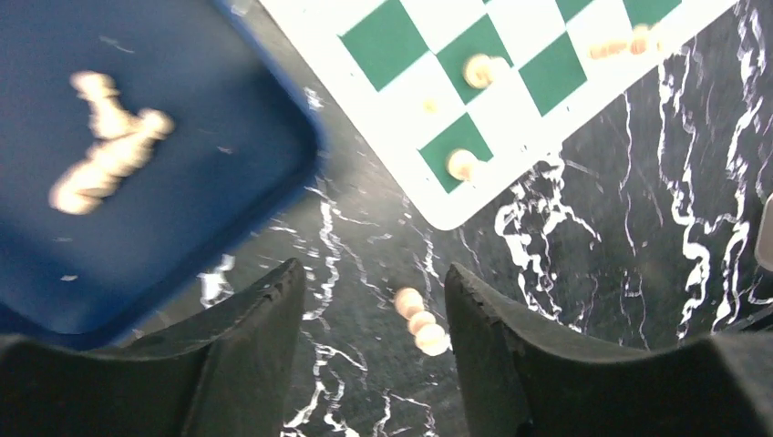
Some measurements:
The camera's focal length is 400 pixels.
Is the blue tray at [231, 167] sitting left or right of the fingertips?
To center on the blue tray at [231, 167], the arm must translate left.
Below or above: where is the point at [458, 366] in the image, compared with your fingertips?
The point at [458, 366] appears below the fingertips in the image.
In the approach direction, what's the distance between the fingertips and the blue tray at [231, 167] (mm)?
The blue tray at [231, 167] lies ahead of the gripper tips, along the gripper axis, by 71 mm.
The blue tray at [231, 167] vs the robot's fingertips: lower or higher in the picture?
In the picture, the blue tray at [231, 167] appears higher than the robot's fingertips.
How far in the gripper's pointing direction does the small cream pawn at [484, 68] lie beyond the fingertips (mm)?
Only counting the approach direction, the small cream pawn at [484, 68] is forward of the fingertip plane by 114 mm.
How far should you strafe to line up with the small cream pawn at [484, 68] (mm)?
The left/right gap between the gripper fingers and the small cream pawn at [484, 68] measures 58 mm to the right.
